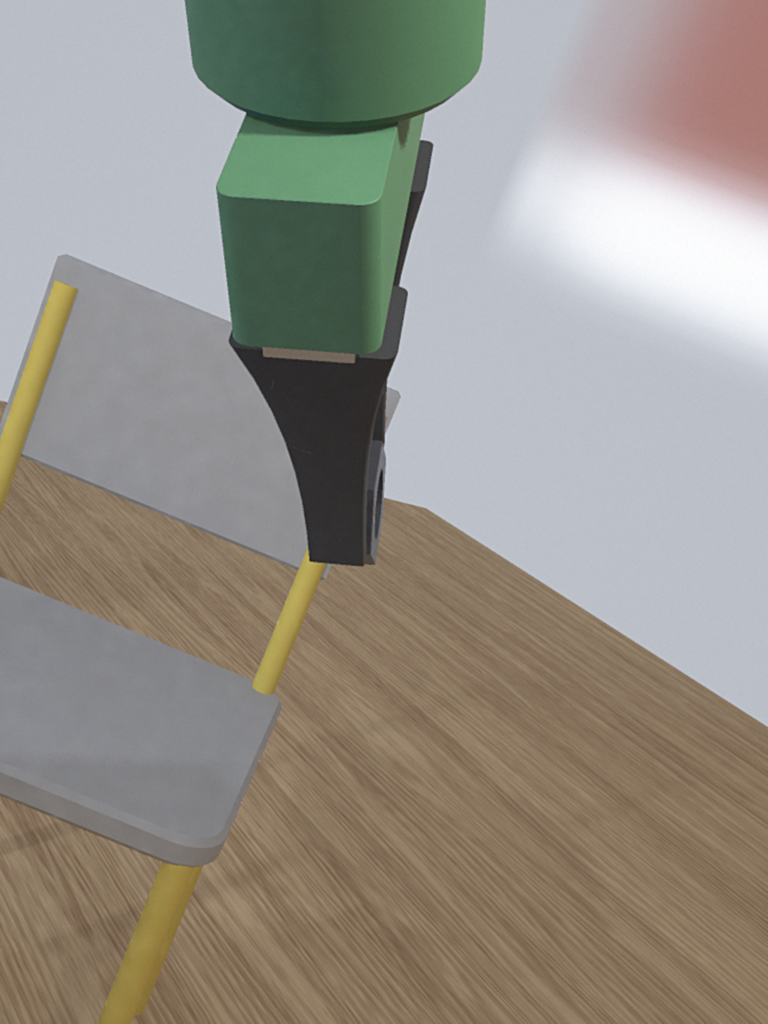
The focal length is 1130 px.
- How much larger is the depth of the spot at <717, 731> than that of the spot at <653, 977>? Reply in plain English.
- The difference in camera distance, the spot at <717, 731> minus the spot at <653, 977>, is 1.84 m.
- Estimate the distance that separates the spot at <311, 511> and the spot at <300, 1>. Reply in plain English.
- The distance separating the spot at <311, 511> and the spot at <300, 1> is roughly 0.13 m.
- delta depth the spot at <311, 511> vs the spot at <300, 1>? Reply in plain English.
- Taking the spot at <300, 1> as the reference, the spot at <311, 511> is farther away by 0.09 m.
